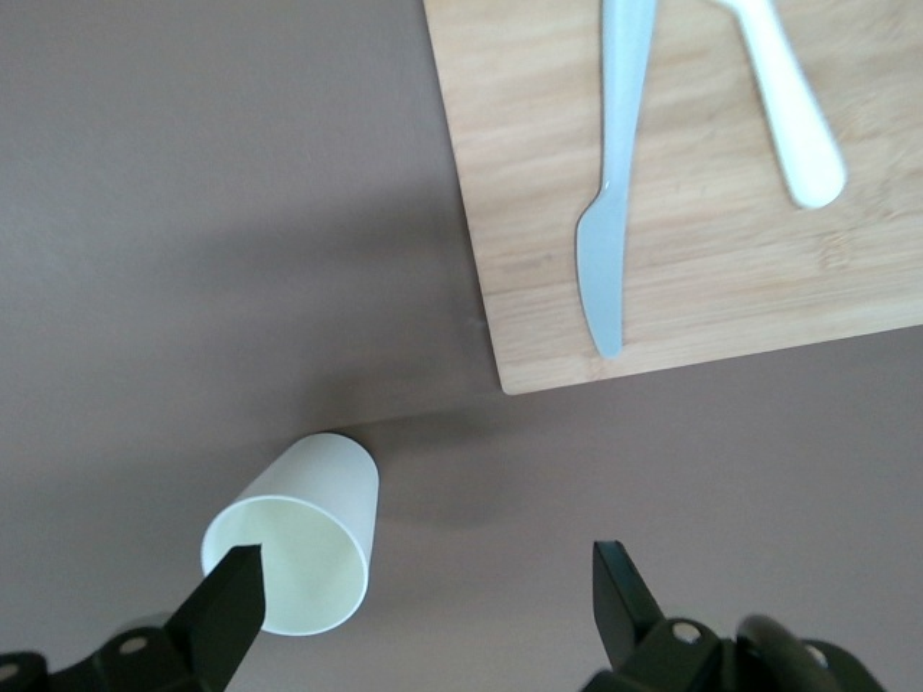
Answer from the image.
Distance from the end of the fingers to the cup seen at x=322, y=562, please.
[a] 0.159 metres
[b] 0.101 metres
Answer: a
